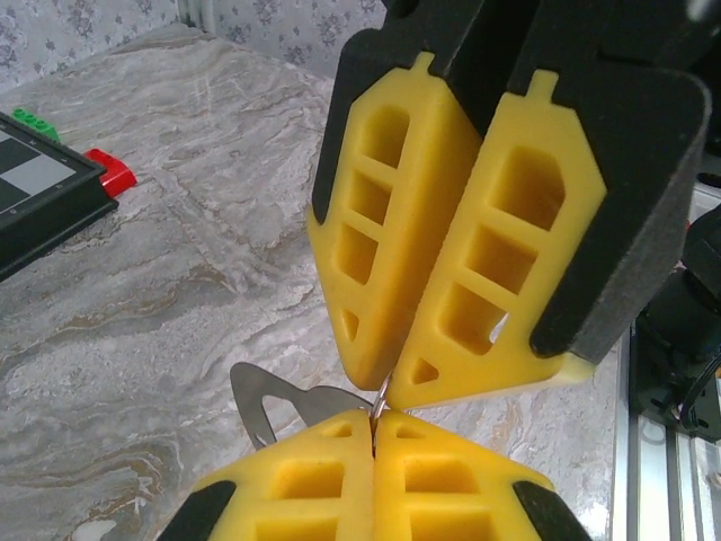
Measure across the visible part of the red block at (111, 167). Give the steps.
Real span: about 4.8 cm
Opposite edges: (101, 150), (125, 191)
Span in pixels = sqrt((125 - 101)^2 + (191 - 150)^2) = 48 px
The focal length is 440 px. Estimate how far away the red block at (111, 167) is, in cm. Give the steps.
Depth = focal length * real span / span in pixels = 440 * 4.8 / 48 = 44.0 cm
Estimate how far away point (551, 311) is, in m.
0.063
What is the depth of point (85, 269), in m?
0.365
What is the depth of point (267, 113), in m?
0.560
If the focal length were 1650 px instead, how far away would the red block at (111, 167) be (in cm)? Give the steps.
Depth = focal length * real span / span in pixels = 1650 * 4.8 / 48 = 165.0 cm
